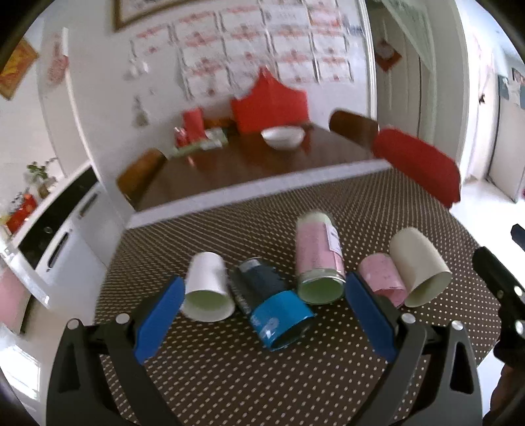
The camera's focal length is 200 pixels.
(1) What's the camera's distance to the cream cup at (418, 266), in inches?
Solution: 7.3in
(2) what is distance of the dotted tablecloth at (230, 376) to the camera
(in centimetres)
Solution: 18.1cm
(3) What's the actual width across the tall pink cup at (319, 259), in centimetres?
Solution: 6.0cm
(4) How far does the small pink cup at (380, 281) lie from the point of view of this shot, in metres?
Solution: 0.191m
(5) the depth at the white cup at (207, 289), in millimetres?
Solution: 212mm
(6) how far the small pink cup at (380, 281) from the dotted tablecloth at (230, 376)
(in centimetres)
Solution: 20.5cm
